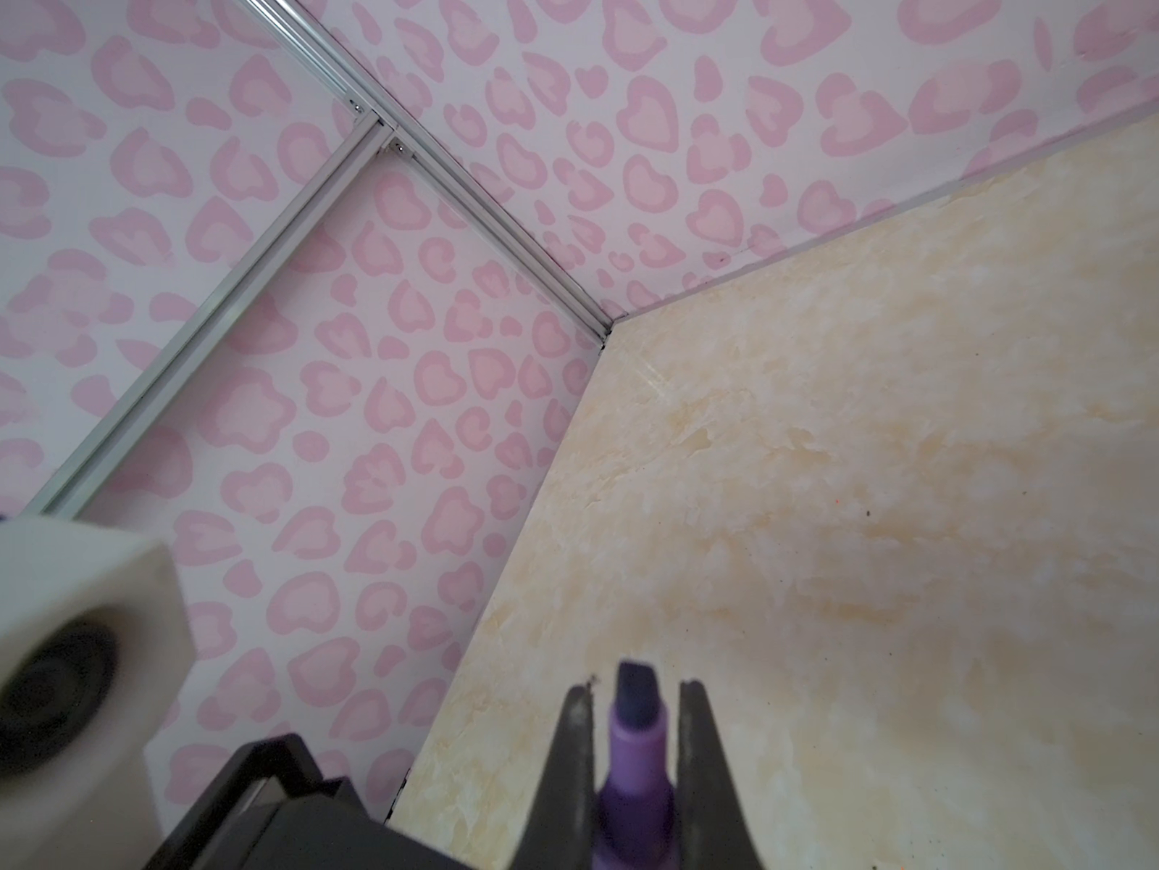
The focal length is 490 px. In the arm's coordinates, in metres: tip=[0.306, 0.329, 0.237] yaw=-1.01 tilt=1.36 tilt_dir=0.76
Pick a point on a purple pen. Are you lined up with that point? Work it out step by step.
Purple pen: at (637, 844)
Going straight down, the gripper lands at: (988, 860)
Error right in the image ~ 0.011 m, after correcting for the viewing angle (in raw pixels, the point is left of the landing spot)
Error up in the image ~ -0.021 m, after correcting for the viewing angle (in raw pixels, the point is above the landing spot)
Image right, in the arm's axes = (cos(yaw), sin(yaw)) = (cos(-1.01), sin(-1.01)) = (0.532, -0.847)
Image up, in the arm's axes = (-sin(yaw), cos(yaw)) = (0.847, 0.532)
Move = error right * image right + error up * image up = 0.011 * (0.532, -0.847) + (-0.021) * (0.847, 0.532) = (-0.012, -0.020) m
New position = tip + move = (0.306, 0.329) + (-0.012, -0.020) = (0.294, 0.309) m
Distance to move = sqrt((-0.012)**2 + (-0.020)**2) = 0.023 m
Lined up (within 0.02 m)? 0.023 >= 0.02, so no
